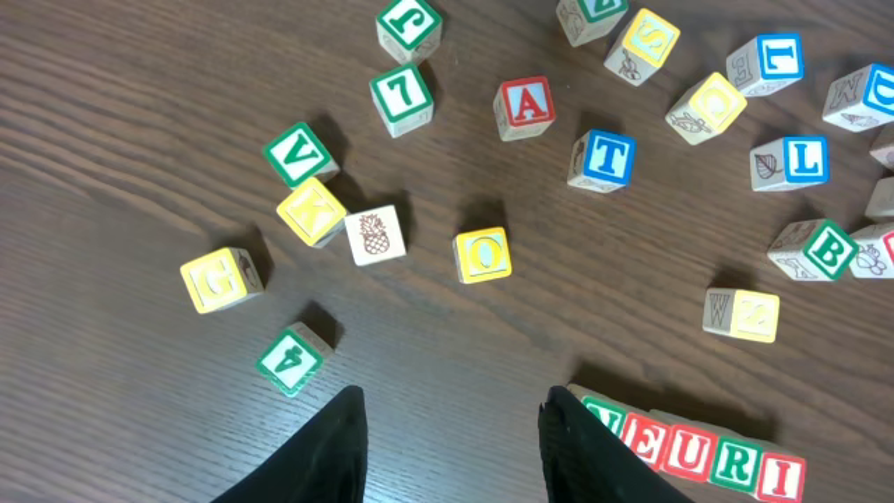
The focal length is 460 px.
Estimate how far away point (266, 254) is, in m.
0.291
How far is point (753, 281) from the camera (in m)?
0.315
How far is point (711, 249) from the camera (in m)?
0.314
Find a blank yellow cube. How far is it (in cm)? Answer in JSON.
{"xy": [312, 211], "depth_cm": 26.4}
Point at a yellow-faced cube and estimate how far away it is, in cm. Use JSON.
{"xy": [482, 245], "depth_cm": 27.1}
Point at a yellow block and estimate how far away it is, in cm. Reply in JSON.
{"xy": [756, 306], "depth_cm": 28.3}
